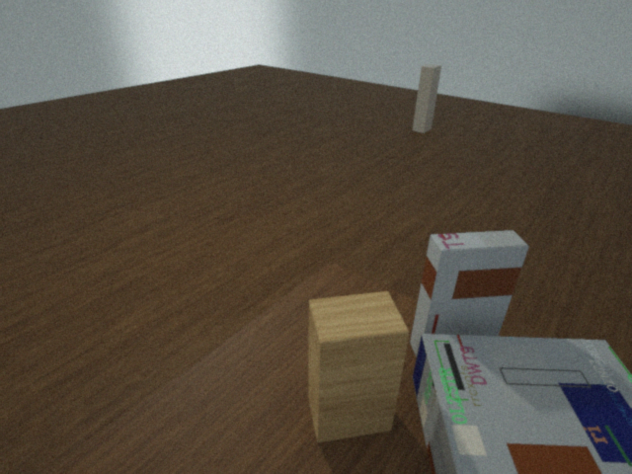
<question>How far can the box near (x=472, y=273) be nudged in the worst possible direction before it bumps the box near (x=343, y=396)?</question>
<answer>5 cm</answer>
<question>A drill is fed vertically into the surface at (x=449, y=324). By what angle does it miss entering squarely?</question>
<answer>90 degrees</answer>
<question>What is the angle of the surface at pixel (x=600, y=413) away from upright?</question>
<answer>90 degrees</answer>
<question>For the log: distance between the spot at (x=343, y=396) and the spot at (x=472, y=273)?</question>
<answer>13 cm</answer>
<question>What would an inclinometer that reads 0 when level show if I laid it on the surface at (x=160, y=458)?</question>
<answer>0 degrees</answer>
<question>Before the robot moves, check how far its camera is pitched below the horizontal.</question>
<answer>32 degrees</answer>
